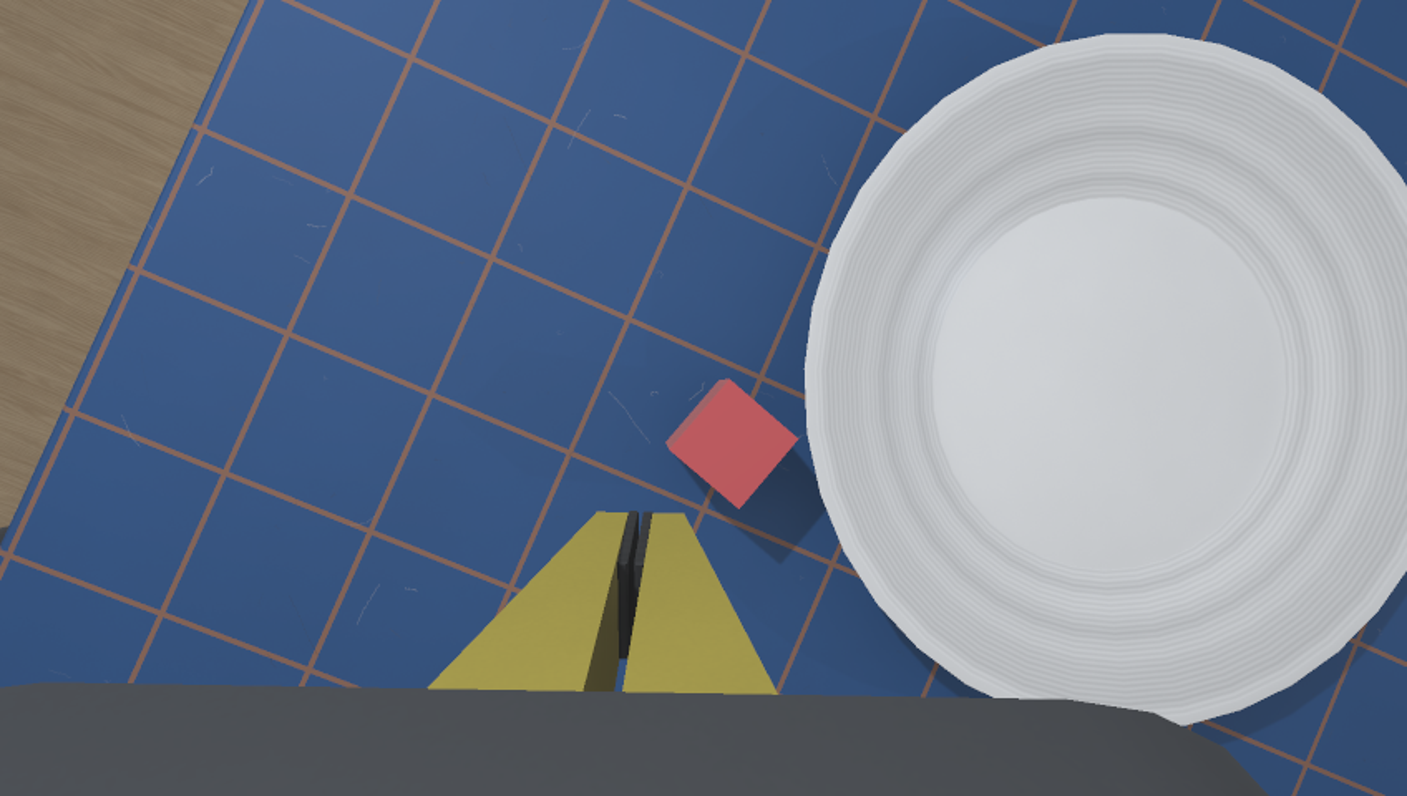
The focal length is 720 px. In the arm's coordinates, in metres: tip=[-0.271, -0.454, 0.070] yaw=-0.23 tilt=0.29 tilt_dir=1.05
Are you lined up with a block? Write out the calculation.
Block: pixel (730, 441)
Spot straight below the gripper: (640, 482)
Offset right in the image ≈ 0.025 m
Offset up in the image ≈ 0.015 m
Image right, in the arm's axes = (cos(yaw), sin(yaw)) = (cos(-0.23), sin(-0.23)) = (0.974, -0.228)
Image up, in the arm's axes = (-sin(yaw), cos(yaw)) = (0.228, 0.974)
Move = offset right × image right + offset up × image up = 0.025 × (0.974, -0.228) + 0.015 × (0.228, 0.974) = (0.028, 0.009) m
Goal = tip + move = (-0.271, -0.454) + (0.028, 0.009) = (-0.243, -0.445) m
Distance to move = √(0.028² + 0.009²) = 0.029 m
Lined up (within 0.02 m)? 0.029 ≥ 0.02, so no
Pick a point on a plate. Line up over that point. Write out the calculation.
Plate: pixel (1120, 378)
Spot straight below the gripper: (640, 482)
Offset right in the image ≈ 0.158 m
Offset up in the image ≈ 0.035 m
Image right, in the arm's axes = (cos(yaw), sin(yaw)) = (cos(-0.23), sin(-0.23)) = (0.974, -0.228)
Image up, in the arm's axes = (-sin(yaw), cos(yaw)) = (0.228, 0.974)
Move = offset right × image right + offset up × image up = 0.158 × (0.974, -0.228) + 0.035 × (0.228, 0.974) = (0.162, -0.002) m
Goal = tip + move = (-0.271, -0.454) + (0.162, -0.002) = (-0.109, -0.456) m
Distance to move = √(0.162² + (-0.002)²) = 0.162 m
Already lined up (within 0.02 m)? 0.162 ≥ 0.02, so no
